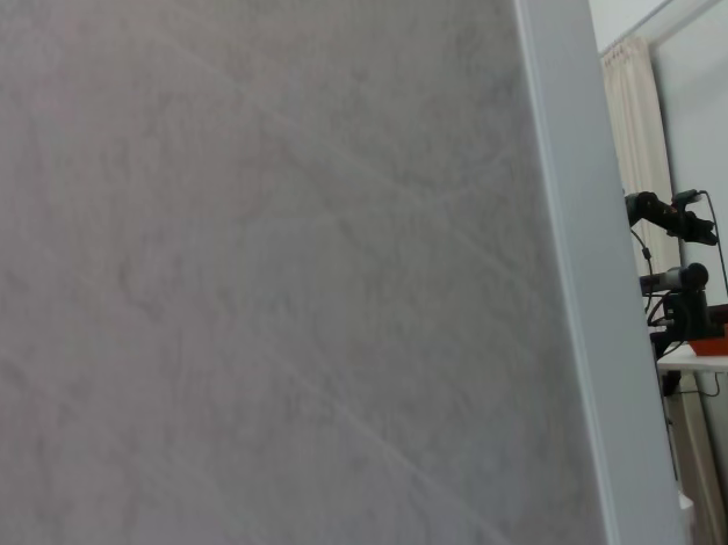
Could you check which is nearer to the camera, the point at (613, 80) or the point at (368, 229)?
point at (368, 229)

How far off is the point at (350, 331) from the point at (582, 244)? In m, please.
0.188

Work out how far the point at (410, 305) is from the point at (613, 80). In m, please.
3.396

Let me know the depth of the point at (260, 460). In m, please.
0.489

